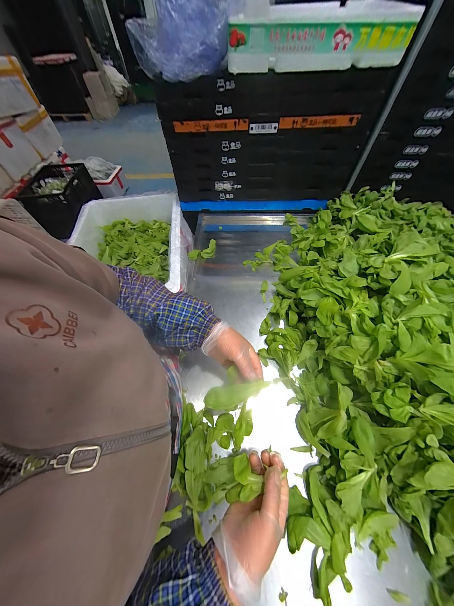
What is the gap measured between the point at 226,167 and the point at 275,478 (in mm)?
806

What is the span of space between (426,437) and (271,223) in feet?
2.460

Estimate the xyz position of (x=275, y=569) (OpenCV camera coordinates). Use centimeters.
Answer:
(8.0, 43.6, 31.5)

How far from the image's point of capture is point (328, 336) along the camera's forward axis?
420 millimetres

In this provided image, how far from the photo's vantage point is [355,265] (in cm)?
46.5

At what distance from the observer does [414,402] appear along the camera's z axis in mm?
317

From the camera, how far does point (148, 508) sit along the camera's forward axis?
7.47 inches

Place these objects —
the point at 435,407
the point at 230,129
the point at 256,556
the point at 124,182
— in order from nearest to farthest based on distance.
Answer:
1. the point at 256,556
2. the point at 435,407
3. the point at 230,129
4. the point at 124,182

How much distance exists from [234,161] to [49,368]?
0.734 meters

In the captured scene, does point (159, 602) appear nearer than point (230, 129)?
Yes

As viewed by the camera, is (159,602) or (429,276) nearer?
(159,602)

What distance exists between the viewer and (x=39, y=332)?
6.55 inches

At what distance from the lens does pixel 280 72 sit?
1.651 feet

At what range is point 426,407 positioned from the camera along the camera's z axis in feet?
0.954

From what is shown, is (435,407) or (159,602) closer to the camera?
(159,602)

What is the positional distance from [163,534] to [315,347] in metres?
0.445

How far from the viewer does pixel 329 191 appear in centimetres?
72.0

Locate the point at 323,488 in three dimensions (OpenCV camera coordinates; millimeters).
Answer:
(177, 338, 351)

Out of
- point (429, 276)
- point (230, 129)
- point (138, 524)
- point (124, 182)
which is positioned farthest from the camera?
point (124, 182)

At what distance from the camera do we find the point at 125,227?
83.9 cm

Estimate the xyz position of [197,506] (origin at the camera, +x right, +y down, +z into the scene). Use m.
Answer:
(-0.052, 0.367, 0.347)

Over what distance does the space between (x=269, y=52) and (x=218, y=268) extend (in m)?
0.769

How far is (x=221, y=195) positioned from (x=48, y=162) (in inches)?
91.17
